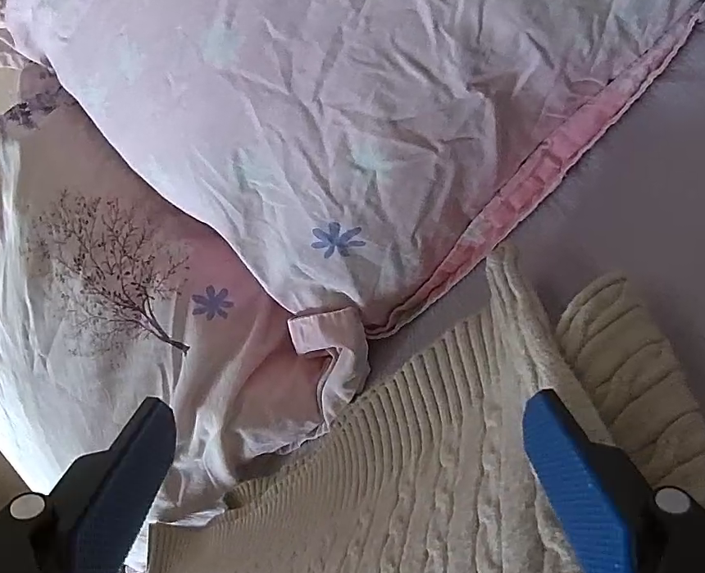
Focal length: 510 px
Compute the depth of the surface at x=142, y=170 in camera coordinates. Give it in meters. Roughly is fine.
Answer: 0.28
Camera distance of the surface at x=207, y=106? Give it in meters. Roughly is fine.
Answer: 0.21
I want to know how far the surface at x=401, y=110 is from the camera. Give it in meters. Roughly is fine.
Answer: 0.20
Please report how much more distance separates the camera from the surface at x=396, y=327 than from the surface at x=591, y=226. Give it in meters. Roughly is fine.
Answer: 0.11
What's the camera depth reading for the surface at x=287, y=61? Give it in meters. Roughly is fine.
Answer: 0.19
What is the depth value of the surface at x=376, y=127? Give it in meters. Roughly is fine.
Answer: 0.20
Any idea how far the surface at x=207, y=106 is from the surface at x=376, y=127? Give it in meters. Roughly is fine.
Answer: 0.08
